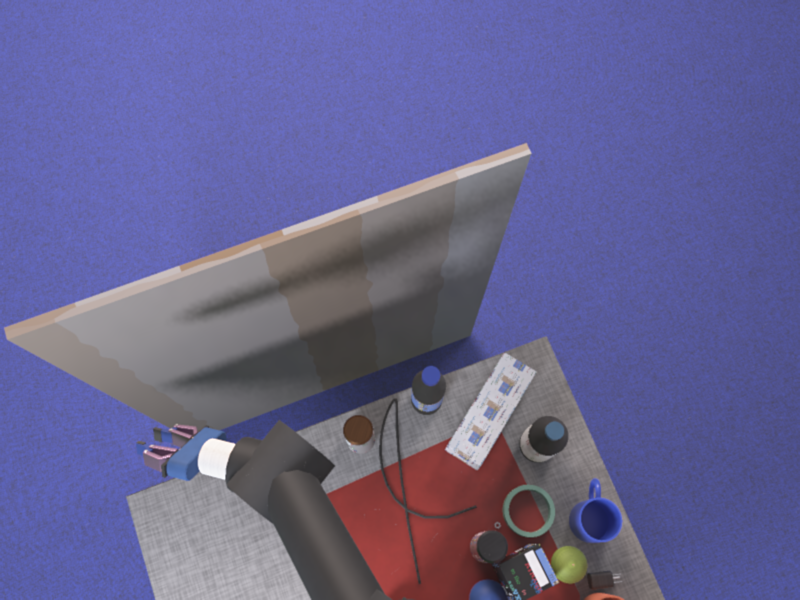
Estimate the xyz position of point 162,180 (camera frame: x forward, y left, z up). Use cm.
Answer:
(265.8, 75.2, 37.9)

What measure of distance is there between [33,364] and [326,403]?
0.878 m

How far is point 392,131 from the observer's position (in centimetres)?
271.0

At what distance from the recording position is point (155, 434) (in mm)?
1333

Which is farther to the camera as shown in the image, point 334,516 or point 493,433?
point 493,433

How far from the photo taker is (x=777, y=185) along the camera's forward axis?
2658mm

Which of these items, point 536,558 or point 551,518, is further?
point 551,518

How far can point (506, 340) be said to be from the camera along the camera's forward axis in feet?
8.234

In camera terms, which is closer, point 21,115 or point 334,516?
point 334,516

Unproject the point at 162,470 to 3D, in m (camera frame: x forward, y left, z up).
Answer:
(1.244, 0.352, -0.253)

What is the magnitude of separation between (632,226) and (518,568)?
4.888ft

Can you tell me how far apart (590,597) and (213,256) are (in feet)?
2.872

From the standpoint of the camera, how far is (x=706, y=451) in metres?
2.416

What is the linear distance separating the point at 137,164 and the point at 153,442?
0.889m

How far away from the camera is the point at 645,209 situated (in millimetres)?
2633

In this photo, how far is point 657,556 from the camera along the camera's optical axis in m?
2.332

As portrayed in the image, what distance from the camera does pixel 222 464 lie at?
1242mm
